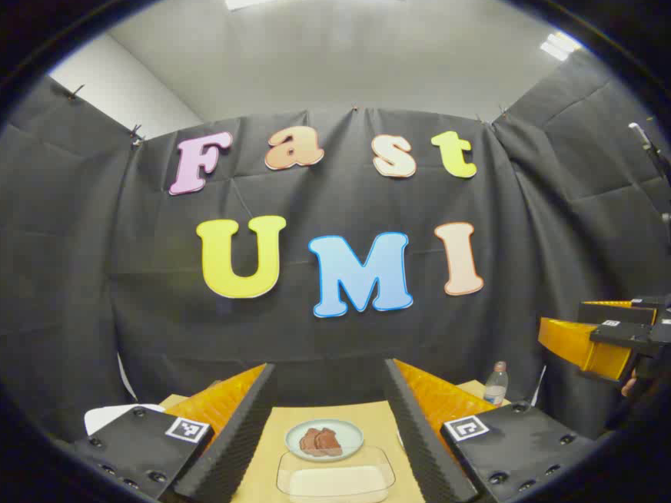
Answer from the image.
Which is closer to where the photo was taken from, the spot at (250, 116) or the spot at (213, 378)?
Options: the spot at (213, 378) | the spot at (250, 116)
the spot at (213, 378)
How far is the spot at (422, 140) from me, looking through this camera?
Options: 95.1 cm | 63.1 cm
95.1 cm
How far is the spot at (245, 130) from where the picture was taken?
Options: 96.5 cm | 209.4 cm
96.5 cm
